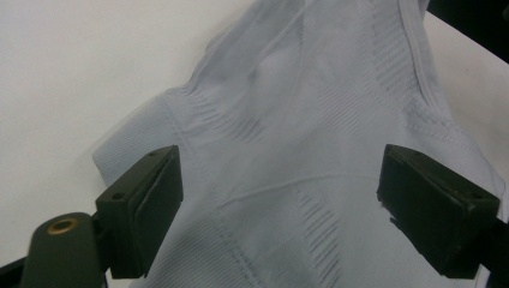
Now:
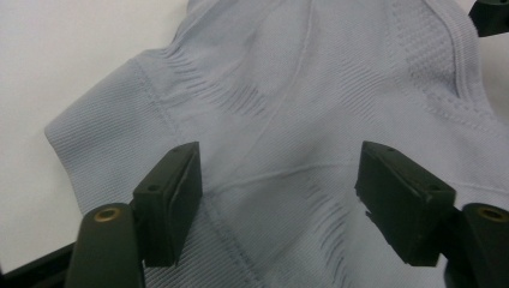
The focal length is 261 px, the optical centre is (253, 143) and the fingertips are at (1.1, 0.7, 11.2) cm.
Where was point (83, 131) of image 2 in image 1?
[122, 157]
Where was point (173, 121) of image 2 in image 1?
[192, 149]
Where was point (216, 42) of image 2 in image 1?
[225, 79]
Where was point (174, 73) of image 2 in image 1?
[193, 108]
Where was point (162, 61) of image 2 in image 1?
[183, 98]
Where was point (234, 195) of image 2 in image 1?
[235, 207]
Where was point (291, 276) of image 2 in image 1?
[281, 274]
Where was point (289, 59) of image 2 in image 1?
[284, 88]
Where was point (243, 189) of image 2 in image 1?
[242, 202]
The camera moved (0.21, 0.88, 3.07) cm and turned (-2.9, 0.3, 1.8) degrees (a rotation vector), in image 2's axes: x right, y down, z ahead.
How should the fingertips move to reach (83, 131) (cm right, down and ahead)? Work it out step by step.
In image 1: (122, 157)
Lens distortion: small
With the camera's turn undone = (122, 157) rotated by (2.9, -0.3, -1.8) degrees = (121, 148)
Shift in x = 121 − 83 = 38 px
Pixels from centre = 121 − 253 = -132 px
Depth = (focal length × move right − pixels from centre × move ahead) / shift = (261 × 0.21 − (-132) × 3.07) / 38 = (54.81 − (-405.24)) / 38 = 460.05 / 38 = 12.1 cm
Right of the camera = (x − centre x) × depth / focal length = (83 − 253) × 12.1 / 261 = -7.9 cm
Down from the camera = (y − centre y) × depth / focal length = (131 − 143) × 12.1 / 261 = -0.6 cm
From the fingertips = (right, down, depth) − fingertips = (-7.9, -0.6, 12.1) − (1.1, 0.7, 11.2) = (-9.0, -1.3, 0.9) cm
Between the fingers? no
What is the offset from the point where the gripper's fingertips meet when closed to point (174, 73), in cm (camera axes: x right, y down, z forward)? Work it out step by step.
In image 1: (193, 108)
Lens distortion: small
With the camera's turn undone = (193, 108) rotated by (2.9, -0.3, -1.8) degrees = (190, 96)
Shift in y = 96 − 73 = 23 px
Pixels from centre = 96 − 143 = -47 px
Depth = (focal length × move down − pixels from centre × move ahead) / shift = (261 × 0.88 − (-47) × 3.07) / 23 = (229.68 − (-144.29)) / 23 = 373.97 / 23 = 16.3 cm
Right of the camera = (x − centre x) × depth / focal length = (174 − 253) × 16.3 / 261 = -4.9 cm
Down from the camera = (y − centre y) × depth / focal length = (73 − 143) × 16.3 / 261 = -4.4 cm
From the fingertips = (right, down, depth) − fingertips = (-4.9, -4.4, 16.3) − (1.1, 0.7, 11.2) = (-6.0, -5.1, 5.1) cm
Between the fingers? no
